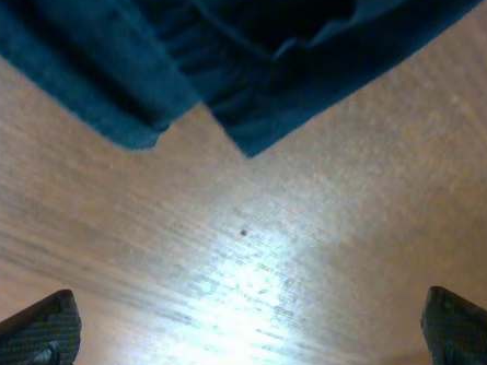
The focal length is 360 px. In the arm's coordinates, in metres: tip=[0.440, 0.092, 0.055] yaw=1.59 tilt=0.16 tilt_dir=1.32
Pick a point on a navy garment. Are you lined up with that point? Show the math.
Navy garment: pixel (135, 50)
Where the gripper would land: (227, 188)
Error right in the image ≈ -0.025 m
Error up in the image ≈ 0.061 m
Image right, in the arm's axes = (cos(yaw), sin(yaw)) = (cos(1.59), sin(1.59)) = (-0.019, 1.000)
Image up, in the arm's axes = (-sin(yaw), cos(yaw)) = (-1.000, -0.019)
Move = error right × image right + error up × image up = -0.025 × (-0.019, 1.000) + 0.061 × (-1.000, -0.019) = (-0.061, -0.026) m
New position = tip + move = (0.440, 0.092) + (-0.061, -0.026) = (0.379, 0.066) m
Length of the move = √((-0.061)² + (-0.026)²) = 0.066 m
Lined up (within 0.02 m)? 0.066 ≥ 0.02, so no
